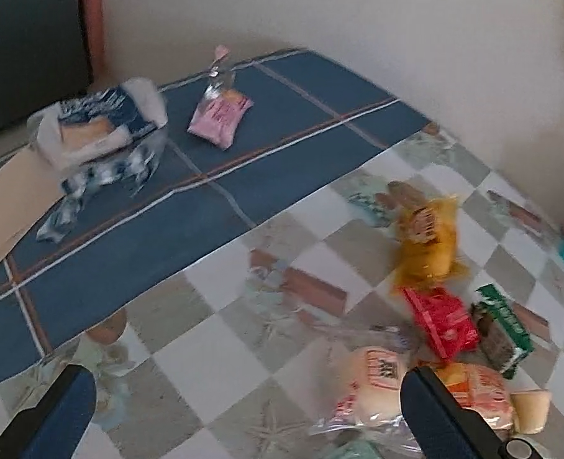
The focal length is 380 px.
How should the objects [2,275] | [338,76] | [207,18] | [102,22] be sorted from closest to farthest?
[2,275] → [338,76] → [207,18] → [102,22]

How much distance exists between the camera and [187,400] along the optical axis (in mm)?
243

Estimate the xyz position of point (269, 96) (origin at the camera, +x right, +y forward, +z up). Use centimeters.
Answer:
(-1.4, 52.1, 18.9)

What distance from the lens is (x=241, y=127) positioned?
461mm

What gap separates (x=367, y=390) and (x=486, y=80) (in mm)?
462

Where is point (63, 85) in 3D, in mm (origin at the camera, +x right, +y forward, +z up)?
(-761, 1134, 535)

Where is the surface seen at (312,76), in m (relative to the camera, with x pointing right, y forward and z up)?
(0.054, 0.588, 0.250)

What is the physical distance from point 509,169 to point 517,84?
0.420 feet

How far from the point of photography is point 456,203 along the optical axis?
1.183ft

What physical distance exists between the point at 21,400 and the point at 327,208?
32.9cm

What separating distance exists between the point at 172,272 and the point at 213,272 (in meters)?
0.035

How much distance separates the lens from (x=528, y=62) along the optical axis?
1.306ft

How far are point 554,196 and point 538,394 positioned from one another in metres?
0.327

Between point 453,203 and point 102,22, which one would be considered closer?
point 453,203

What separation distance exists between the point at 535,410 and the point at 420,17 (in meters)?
0.522

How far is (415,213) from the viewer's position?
0.360 m

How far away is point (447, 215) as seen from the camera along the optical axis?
1.124 ft

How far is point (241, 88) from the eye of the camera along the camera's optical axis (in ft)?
1.736

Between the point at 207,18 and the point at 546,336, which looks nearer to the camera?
the point at 546,336

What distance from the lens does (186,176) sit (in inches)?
15.33

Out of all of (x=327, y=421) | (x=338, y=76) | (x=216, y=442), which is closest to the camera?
(x=216, y=442)

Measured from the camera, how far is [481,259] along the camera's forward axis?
38.0 cm
